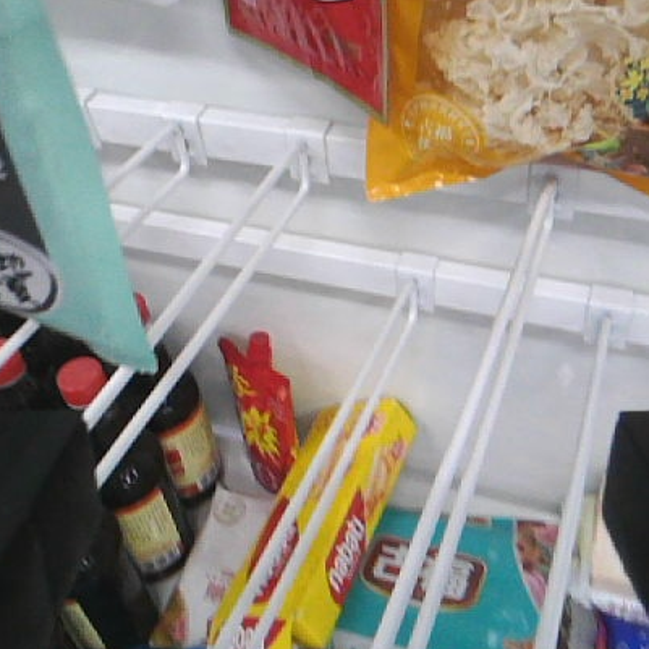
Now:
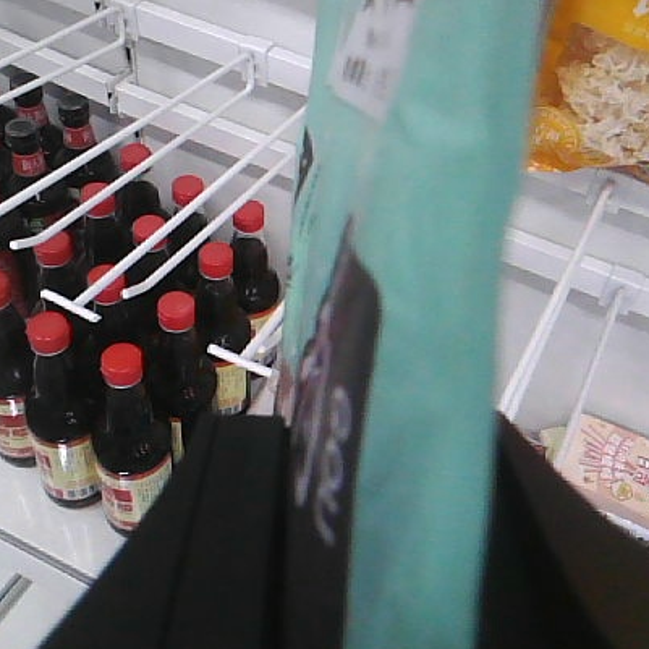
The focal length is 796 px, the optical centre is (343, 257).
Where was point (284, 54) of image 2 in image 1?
[109, 102]
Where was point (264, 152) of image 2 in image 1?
[128, 229]
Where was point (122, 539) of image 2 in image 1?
out of view
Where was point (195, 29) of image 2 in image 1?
hidden
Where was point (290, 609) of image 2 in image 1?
moved
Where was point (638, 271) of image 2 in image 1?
[624, 287]
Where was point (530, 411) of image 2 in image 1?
[539, 482]
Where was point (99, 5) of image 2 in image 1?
out of view
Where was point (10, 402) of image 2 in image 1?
out of view
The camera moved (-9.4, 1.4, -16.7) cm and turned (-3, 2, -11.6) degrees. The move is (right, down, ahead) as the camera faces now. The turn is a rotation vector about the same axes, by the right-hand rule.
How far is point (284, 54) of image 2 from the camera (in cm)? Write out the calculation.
Same point in image 1: (109, 102)
Lens distortion: small
Without the rotation = (109, 102) rotated by (3, -2, 11.6) degrees = (117, 9)
Parallax in x = 117 - 284 = -167 px
Pixels from centre = 117 - 343 = -226 px
Depth = (focal length × move right - pixels from centre × move ahead) / parallax = (796 × (-9.4) - (-226) × (-16.7)) / (-167) = (-7482.4 - 3774.2) / (-167) = -11256.6 / (-167) = 67.4 cm
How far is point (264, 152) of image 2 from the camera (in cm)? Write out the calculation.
Same point in image 1: (128, 229)
Lens distortion: small
Without the rotation = (128, 229) rotated by (3, -2, 11.6) degrees = (111, 141)
Parallax in x = 111 - 264 = -153 px
Pixels from centre = 111 - 343 = -232 px
Depth = (focal length × move right - pixels from centre × move ahead) / parallax = (796 × (-9.4) - (-232) × (-16.7)) / (-153) = (-7482.4 - 3874.4) / (-153) = -11356.8 / (-153) = 74.2 cm
